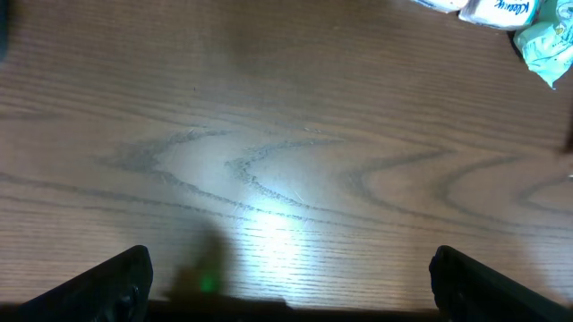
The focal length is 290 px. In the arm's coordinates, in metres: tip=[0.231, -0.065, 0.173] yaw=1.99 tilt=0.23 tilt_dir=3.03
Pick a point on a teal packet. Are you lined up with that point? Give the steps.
Teal packet: pixel (543, 40)
Spot straight below the gripper: (264, 148)
Offset right in the image ≈ 0.238 m
Offset up in the image ≈ 0.095 m
Image right, in the arm's axes = (cos(yaw), sin(yaw)) = (cos(1.99), sin(1.99)) = (-0.407, 0.913)
Image up, in the arm's axes = (-sin(yaw), cos(yaw)) = (-0.913, -0.407)
Move = offset right × image right + offset up × image up = 0.238 × (-0.407, 0.913) + 0.095 × (-0.913, -0.407) = (-0.184, 0.179) m
New position = tip + move = (0.231, -0.065) + (-0.184, 0.179) = (0.047, 0.114) m
Distance to move = √((-0.184)² + 0.179²) = 0.257 m
Lined up (within 0.02 m)? 0.257 ≥ 0.02, so no
